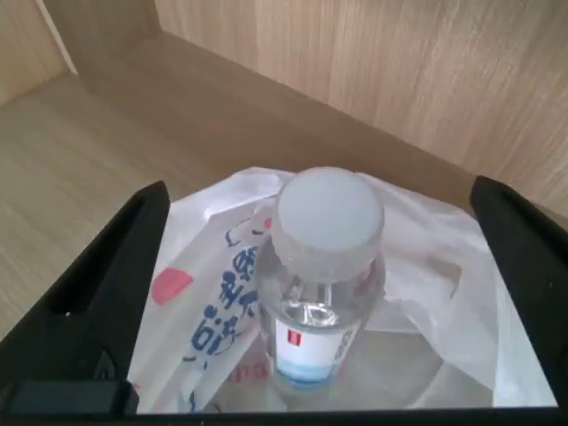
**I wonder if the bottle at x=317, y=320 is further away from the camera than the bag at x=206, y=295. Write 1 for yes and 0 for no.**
0

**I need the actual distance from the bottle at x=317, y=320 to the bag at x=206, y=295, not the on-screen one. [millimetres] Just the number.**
97

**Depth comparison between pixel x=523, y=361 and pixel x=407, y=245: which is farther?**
pixel x=407, y=245

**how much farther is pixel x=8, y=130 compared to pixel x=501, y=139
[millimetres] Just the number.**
89

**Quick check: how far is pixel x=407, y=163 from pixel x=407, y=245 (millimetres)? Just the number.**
182

